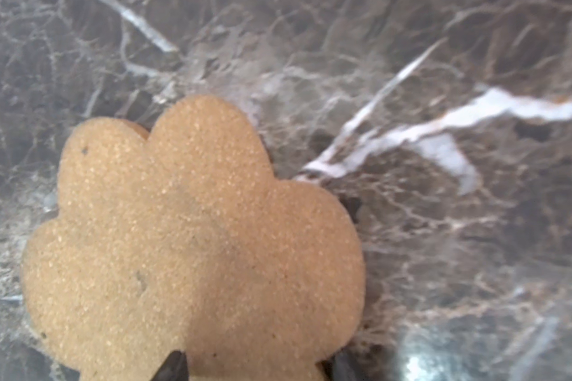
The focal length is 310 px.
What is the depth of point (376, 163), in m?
0.090
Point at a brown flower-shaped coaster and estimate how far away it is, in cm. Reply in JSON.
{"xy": [194, 255], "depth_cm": 9.6}
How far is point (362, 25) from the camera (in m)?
0.087
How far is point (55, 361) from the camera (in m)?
0.120
